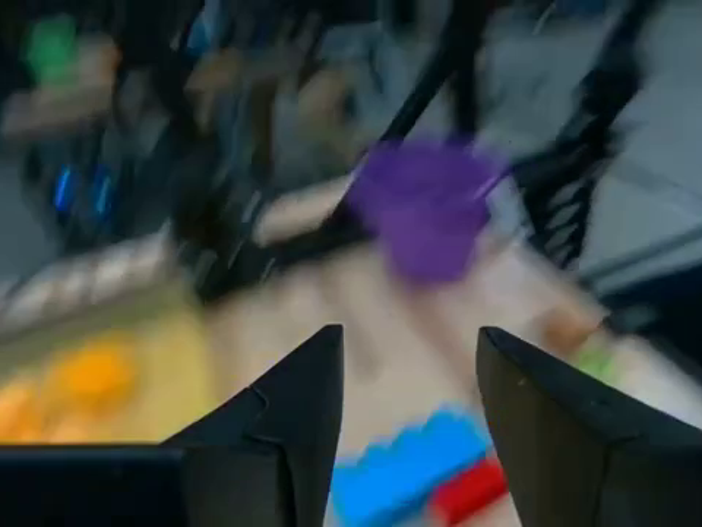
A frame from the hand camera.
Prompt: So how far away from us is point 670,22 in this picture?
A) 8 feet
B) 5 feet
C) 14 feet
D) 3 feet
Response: C

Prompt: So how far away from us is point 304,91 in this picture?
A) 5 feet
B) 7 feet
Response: B

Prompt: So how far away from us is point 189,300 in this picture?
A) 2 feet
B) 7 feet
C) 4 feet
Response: A

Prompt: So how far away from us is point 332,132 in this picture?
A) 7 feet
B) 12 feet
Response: A

